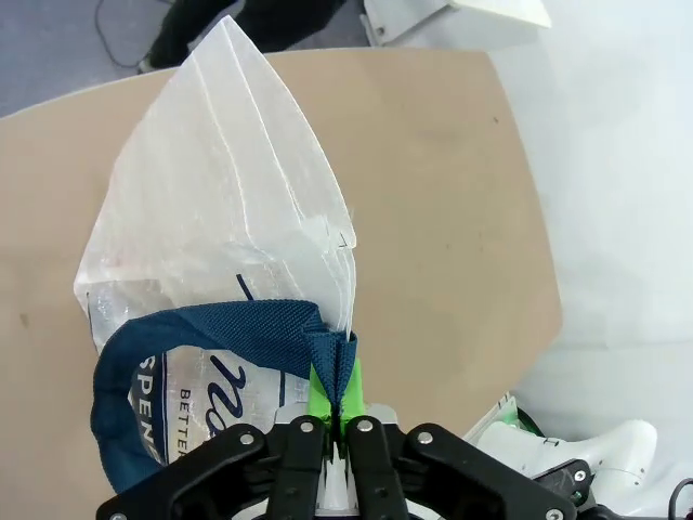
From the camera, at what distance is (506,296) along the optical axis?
0.64 meters

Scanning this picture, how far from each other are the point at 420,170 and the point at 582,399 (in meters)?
1.34

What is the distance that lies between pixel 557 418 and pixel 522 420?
31.87 inches

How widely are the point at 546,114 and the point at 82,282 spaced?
4.392 feet

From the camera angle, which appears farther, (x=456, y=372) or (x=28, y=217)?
(x=456, y=372)

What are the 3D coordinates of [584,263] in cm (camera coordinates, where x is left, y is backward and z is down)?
(-84.8, -117.6, -1.6)

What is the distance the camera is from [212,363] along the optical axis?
18.5 cm

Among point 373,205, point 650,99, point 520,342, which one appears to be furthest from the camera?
point 650,99

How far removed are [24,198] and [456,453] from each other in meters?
0.38

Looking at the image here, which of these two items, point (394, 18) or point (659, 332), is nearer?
point (659, 332)

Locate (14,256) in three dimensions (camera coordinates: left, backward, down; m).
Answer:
(0.292, -0.268, -0.011)

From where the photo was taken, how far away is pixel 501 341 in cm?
62.7

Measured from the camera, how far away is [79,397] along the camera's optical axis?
0.959 feet

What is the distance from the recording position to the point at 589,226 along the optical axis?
112.1 centimetres

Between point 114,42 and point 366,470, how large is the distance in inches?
57.46

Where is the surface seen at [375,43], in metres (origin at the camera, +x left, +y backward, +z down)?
(-0.169, -1.600, -1.031)

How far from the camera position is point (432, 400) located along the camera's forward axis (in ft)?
1.72

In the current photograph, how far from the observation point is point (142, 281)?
23.8cm

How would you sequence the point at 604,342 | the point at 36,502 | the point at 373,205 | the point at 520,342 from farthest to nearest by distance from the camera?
the point at 604,342
the point at 520,342
the point at 373,205
the point at 36,502

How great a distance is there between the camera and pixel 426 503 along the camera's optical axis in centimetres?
9.9

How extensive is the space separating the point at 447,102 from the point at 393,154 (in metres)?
0.17

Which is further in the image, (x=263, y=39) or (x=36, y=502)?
(x=263, y=39)

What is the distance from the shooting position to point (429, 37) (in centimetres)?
133.9
